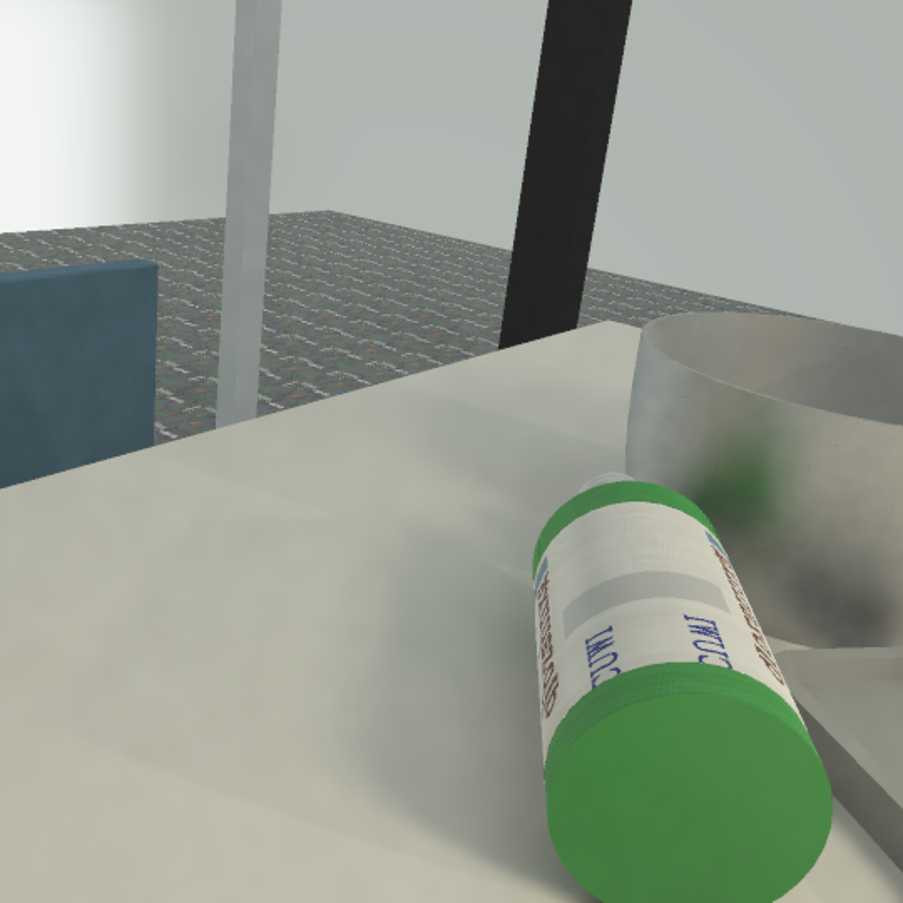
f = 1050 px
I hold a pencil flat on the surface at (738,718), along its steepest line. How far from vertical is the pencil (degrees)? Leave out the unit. 0
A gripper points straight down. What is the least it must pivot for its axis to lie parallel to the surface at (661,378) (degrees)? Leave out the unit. 1
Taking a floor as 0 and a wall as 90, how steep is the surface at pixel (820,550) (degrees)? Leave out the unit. 83
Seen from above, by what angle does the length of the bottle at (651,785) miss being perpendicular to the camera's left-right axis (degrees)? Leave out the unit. 0
